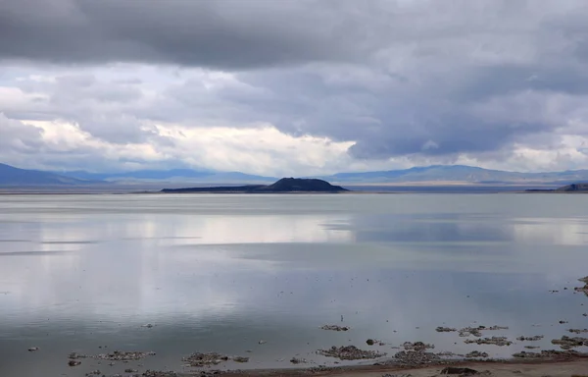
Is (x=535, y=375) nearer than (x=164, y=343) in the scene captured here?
Yes

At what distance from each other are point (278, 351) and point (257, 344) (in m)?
1.47

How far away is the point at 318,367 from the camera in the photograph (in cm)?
2217

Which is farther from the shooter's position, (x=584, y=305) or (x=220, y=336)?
(x=584, y=305)

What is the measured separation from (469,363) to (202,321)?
12.9 meters

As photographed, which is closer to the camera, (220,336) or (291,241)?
(220,336)

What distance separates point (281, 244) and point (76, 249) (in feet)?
68.6

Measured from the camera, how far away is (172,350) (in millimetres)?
24375

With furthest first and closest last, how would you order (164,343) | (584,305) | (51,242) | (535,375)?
(51,242) > (584,305) > (164,343) > (535,375)

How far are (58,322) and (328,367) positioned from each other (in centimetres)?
1416

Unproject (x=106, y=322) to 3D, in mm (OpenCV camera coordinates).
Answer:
(-8734, 6226, 29266)

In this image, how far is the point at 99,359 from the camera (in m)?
23.0

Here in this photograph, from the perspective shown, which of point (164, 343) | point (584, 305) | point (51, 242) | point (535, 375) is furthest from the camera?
point (51, 242)

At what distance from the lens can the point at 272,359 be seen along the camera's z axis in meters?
23.5

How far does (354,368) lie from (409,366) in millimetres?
1941

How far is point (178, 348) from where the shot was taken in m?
24.8

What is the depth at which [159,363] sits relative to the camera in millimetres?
22734

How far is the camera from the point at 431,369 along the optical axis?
21.4 meters

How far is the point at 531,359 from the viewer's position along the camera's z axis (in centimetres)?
2300

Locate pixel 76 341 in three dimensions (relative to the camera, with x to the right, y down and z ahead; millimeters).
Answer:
(-8916, 6259, 25828)

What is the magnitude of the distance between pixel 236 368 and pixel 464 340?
32.4ft

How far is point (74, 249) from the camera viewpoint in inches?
2418

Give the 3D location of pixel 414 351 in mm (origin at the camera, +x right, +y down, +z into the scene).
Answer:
(4600, 6252, 24094)
